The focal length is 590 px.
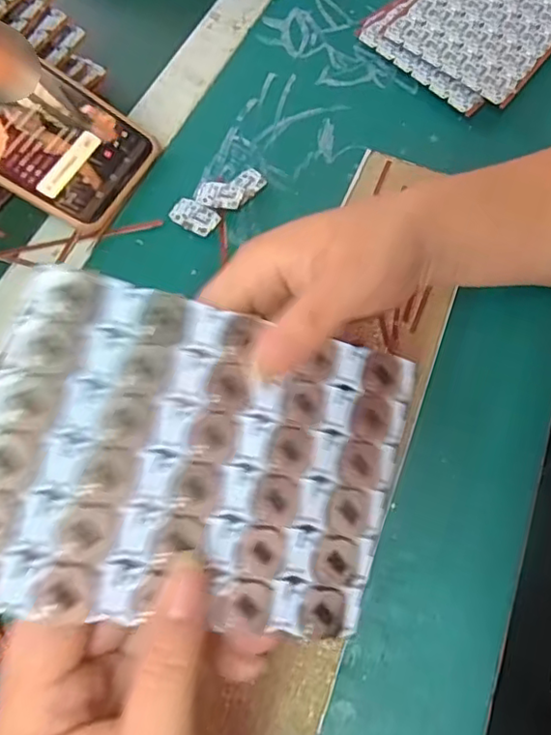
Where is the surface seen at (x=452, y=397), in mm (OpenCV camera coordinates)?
(107, 16, 344)

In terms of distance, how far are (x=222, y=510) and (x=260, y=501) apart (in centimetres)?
1.3

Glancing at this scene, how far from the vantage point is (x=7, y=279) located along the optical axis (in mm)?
406

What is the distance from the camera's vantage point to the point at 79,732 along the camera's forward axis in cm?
23.6

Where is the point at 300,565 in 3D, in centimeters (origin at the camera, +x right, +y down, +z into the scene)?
(1.6, 7.1, 25.7)

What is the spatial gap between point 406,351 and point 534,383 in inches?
3.07

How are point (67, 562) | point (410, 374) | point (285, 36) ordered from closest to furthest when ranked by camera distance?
point (67, 562), point (410, 374), point (285, 36)

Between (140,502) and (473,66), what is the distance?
0.35 meters

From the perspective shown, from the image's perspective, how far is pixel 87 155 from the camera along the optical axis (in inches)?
15.47

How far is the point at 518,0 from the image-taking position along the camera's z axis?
1.302 ft

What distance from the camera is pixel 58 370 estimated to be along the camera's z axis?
0.23 m

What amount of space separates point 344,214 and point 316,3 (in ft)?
0.96

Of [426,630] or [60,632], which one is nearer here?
[60,632]

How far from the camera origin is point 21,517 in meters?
0.23

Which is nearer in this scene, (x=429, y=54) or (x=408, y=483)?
(x=408, y=483)

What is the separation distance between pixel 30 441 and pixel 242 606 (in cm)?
9.4

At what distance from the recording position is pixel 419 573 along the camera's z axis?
32.8 centimetres

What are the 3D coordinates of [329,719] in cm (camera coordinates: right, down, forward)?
(3.4, 15.3, 32.2)

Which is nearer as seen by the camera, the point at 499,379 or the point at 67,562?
the point at 67,562

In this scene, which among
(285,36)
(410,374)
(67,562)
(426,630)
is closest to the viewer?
(67,562)

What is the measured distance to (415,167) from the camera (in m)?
0.38

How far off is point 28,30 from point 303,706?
0.41 metres

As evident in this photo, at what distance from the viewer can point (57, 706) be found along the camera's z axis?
0.24 meters
